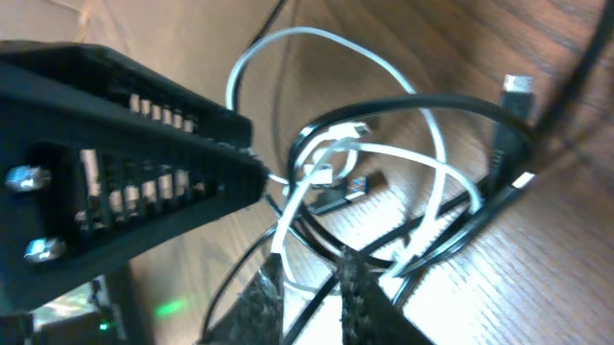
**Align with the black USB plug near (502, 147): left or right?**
right

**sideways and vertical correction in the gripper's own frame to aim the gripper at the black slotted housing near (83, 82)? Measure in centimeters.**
9.0 cm left / 5.2 cm up

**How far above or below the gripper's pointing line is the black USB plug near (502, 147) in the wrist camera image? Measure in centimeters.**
2.6 cm up

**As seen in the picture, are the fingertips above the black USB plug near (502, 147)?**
no

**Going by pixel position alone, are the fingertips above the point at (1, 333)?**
yes

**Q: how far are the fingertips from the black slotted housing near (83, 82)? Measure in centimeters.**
11.8 cm

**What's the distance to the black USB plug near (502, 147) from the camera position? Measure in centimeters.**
13.0 cm

